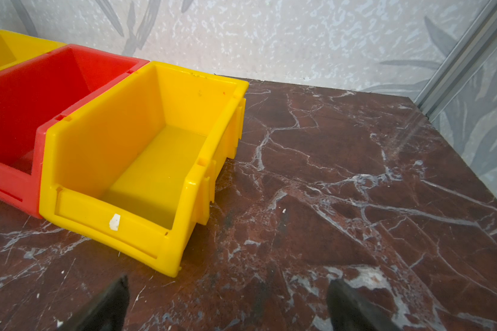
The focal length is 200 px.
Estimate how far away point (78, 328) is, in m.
0.07
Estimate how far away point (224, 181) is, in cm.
22.9
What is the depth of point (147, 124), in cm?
24.4
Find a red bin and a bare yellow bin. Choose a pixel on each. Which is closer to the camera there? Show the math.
Red bin: at (1, 111), depth ~ 20.9 cm
Bare yellow bin: at (137, 153), depth ~ 24.0 cm
Depths: 20.9 < 24.0
Closer: red bin
